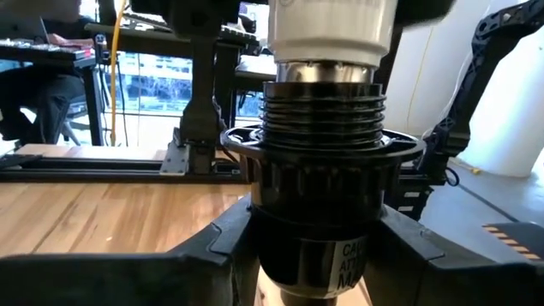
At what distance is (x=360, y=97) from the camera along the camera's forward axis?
6.9 centimetres

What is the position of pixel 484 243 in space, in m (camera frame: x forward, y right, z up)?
(1.575, 1.232, -0.527)

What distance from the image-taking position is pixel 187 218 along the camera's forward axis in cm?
48.3

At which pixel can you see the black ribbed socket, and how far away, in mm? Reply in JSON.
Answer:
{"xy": [319, 183], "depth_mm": 69}

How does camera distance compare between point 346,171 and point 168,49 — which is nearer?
point 346,171

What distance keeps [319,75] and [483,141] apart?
3.14 m

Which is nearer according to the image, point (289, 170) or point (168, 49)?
point (289, 170)

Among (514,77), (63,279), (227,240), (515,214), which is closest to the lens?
(63,279)

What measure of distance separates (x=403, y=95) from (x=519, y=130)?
978 millimetres

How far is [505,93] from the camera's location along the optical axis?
2.33m

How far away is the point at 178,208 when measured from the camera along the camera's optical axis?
0.50m

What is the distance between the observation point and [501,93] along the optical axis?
7.708ft

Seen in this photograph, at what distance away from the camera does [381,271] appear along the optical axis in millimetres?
73

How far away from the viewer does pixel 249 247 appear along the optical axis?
0.247 ft

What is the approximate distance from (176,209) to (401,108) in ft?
8.60

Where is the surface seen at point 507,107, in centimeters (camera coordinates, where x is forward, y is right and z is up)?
(233.5, 202.1, 39.0)

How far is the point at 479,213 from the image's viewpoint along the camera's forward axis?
1.90 m

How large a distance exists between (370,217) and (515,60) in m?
3.02
